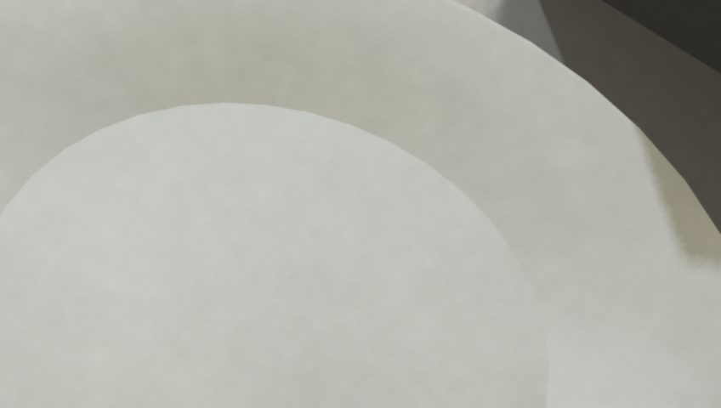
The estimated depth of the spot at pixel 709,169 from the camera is 38.1 centimetres.
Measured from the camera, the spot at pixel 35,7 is 33.1 centimetres away.
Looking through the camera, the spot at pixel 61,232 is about 29.8 centimetres away.
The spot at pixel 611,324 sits 31.4 centimetres from the camera.
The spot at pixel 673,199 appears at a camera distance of 33.7 centimetres.
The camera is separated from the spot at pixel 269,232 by 31.4 centimetres.
